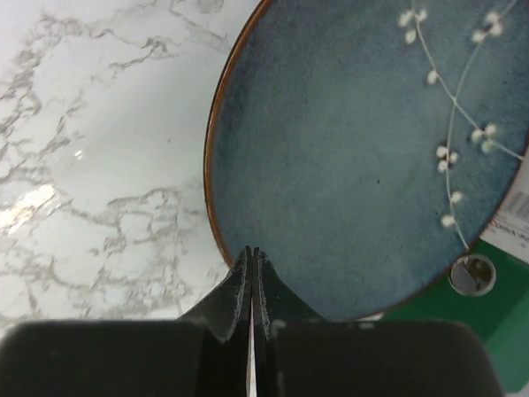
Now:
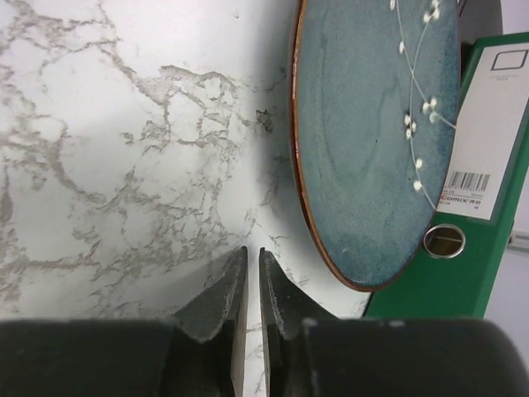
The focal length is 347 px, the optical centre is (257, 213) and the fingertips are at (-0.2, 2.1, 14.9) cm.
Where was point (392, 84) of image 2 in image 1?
[411, 120]
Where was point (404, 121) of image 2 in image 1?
[436, 154]
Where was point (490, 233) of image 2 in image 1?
[527, 278]
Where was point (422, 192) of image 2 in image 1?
[453, 228]
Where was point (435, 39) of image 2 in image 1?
[496, 58]
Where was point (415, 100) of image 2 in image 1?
[458, 129]
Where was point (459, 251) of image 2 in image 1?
[486, 290]
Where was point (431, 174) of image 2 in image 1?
[472, 209]
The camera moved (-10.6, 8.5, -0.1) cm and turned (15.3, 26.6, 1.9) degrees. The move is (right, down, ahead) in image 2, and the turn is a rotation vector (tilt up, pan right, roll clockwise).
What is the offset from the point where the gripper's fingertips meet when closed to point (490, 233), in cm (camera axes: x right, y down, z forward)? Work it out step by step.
Same point in image 1: (527, 278)
Lens distortion: small
With the camera's turn undone = (527, 278) rotated by (-15.3, -26.6, -1.9) degrees = (339, 352)
Disparity in x = 339 − 490 = -151 px
Pixels from centre = 339 − 257 = 82 px
Depth = (focal length × move right − pixels from centre × move ahead) / disparity = (347 × (-10.6) − 82 × (-0.1)) / (-151) = (-3678.2 − (-8.2)) / (-151) = -3670 / (-151) = 24.3 cm
Right of the camera ≈ 16.5 cm
Down from the camera ≈ 1.4 cm
From the fingertips = (right, down, depth) − fingertips = (16.5, 1.4, 24.3) − (-0.2, 2.1, 14.9) = (16.7, -0.7, 9.4) cm
Would the fingertips close on that exact spot? no
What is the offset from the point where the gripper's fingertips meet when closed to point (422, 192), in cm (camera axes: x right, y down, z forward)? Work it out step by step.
Same point in image 1: (453, 228)
Lens distortion: small
With the camera's turn undone = (453, 228) rotated by (-15.3, -26.6, -1.9) degrees = (279, 314)
Disparity in x = 279 − 422 = -143 px
Pixels from centre = 279 − 257 = 22 px
Depth = (focal length × move right − pixels from centre × move ahead) / disparity = (347 × (-10.6) − 22 × (-0.1)) / (-143) = (-3678.2 − (-2.2)) / (-143) = -3676 / (-143) = 25.7 cm
Right of the camera = (x − centre x) × depth / focal length = (422 − 257) × 25.7 / 347 = 12.2 cm
Down from the camera = (y − centre y) × depth / focal length = (192 − 213) × 25.7 / 347 = -1.6 cm
From the fingertips = (right, down, depth) − fingertips = (12.2, -1.6, 25.7) − (-0.2, 2.1, 14.9) = (12.4, -3.7, 10.8) cm
Would the fingertips close on that exact spot? no
